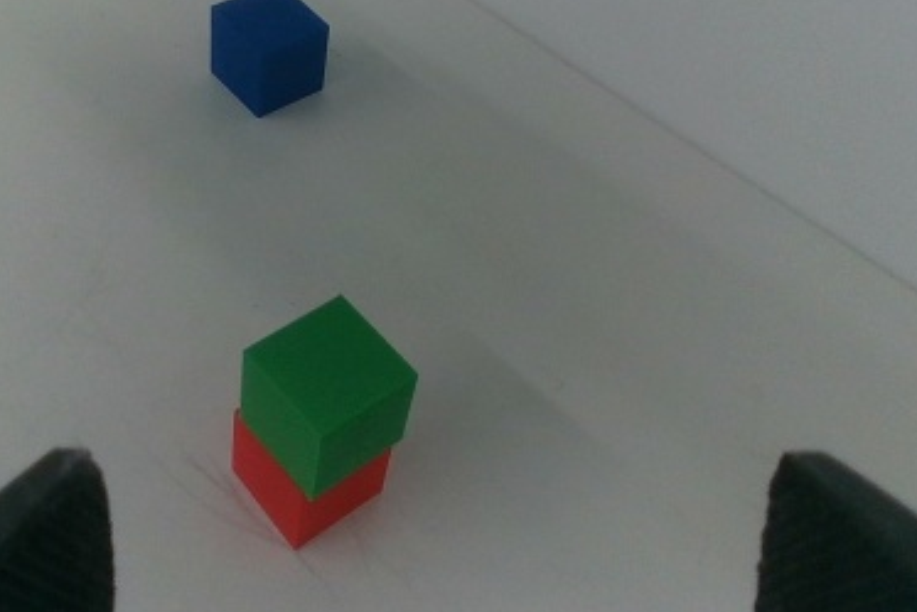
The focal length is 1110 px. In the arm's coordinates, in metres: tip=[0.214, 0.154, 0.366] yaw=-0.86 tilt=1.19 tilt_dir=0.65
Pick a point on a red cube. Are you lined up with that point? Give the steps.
Red cube: pixel (303, 519)
Where the gripper would land if lowered vertically: below the image
Gap right in the image ~ 0.001 m
Gap up in the image ~ 0.197 m
Image right, in the arm's axes = (cos(yaw), sin(yaw)) = (cos(-0.86), sin(-0.86)) = (0.652, -0.758)
Image up, in the arm's axes = (-sin(yaw), cos(yaw)) = (0.758, 0.652)
Move = gap right * image right + gap up * image up = 0.001 * (0.652, -0.758) + 0.197 * (0.758, 0.652) = (0.150, 0.128) m
Goal = tip + move = (0.214, 0.154) + (0.150, 0.128) = (0.364, 0.282) m
Distance to move = sqrt(0.150**2 + 0.128**2) = 0.197 m
Lined up (within 0.02 m)? 0.197 >= 0.02, so no
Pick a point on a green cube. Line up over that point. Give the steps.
Green cube: pixel (328, 389)
Where the gripper would land if lowered vertically: below the image
Gap right in the image ~ 0.004 m
Gap up in the image ~ 0.207 m
Image right, in the arm's axes = (cos(yaw), sin(yaw)) = (cos(-0.86), sin(-0.86)) = (0.652, -0.758)
Image up, in the arm's axes = (-sin(yaw), cos(yaw)) = (0.758, 0.652)
Move = gap right * image right + gap up * image up = 0.004 * (0.652, -0.758) + 0.207 * (0.758, 0.652) = (0.160, 0.132) m
Goal = tip + move = (0.214, 0.154) + (0.160, 0.132) = (0.374, 0.286) m
Distance to move = sqrt(0.160**2 + 0.132**2) = 0.207 m
Already lined up (within 0.02 m)? 0.207 >= 0.02, so no
